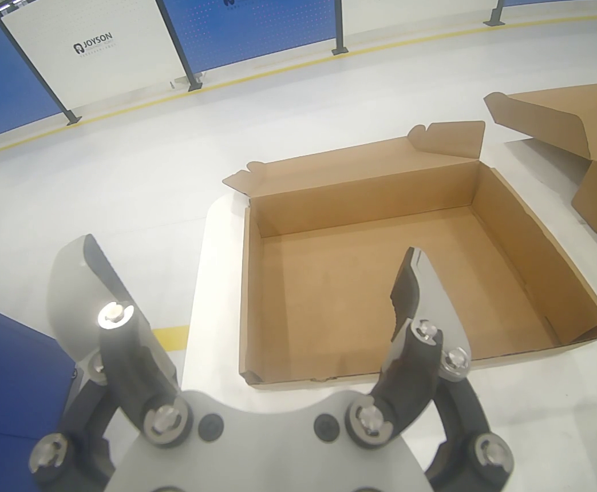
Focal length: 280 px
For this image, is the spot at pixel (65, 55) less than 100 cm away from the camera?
No.
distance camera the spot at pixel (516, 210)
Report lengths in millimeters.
~317 mm.
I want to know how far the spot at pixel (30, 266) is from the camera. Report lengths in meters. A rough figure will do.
~1.53 m.
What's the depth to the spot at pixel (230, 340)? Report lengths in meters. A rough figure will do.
~0.32 m.
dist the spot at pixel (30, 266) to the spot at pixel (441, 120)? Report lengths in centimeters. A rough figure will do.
~276 cm.
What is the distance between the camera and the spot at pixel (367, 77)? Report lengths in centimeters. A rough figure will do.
~226 cm.
